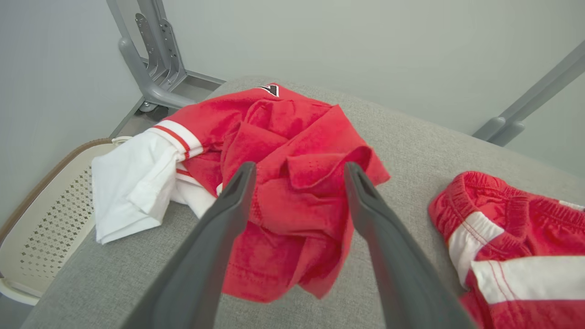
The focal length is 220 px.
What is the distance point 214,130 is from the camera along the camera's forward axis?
0.178 meters

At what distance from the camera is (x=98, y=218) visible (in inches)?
6.64

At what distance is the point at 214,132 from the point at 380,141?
0.602 ft

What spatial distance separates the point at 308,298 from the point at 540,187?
30.1 cm

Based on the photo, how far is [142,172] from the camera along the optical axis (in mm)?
160

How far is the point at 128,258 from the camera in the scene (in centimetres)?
16.8

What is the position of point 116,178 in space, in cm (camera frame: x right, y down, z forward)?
(-13.7, 1.6, 16.6)

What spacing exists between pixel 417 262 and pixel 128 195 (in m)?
0.181

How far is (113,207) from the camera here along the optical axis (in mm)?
165

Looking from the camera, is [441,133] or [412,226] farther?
[441,133]

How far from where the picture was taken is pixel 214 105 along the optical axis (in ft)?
0.601

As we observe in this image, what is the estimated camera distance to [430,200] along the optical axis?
0.220 m

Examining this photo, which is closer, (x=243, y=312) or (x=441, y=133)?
(x=243, y=312)

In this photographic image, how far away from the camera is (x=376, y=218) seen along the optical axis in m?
0.078

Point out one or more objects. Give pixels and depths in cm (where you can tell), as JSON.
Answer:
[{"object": "perforated cream basket", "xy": [41, 214]}, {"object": "white cloth", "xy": [133, 183], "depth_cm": 16.0}]

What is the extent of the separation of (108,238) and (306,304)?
16.3 centimetres

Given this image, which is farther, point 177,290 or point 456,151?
point 456,151

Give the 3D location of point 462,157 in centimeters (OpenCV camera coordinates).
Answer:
(20.2, 0.0, 26.0)
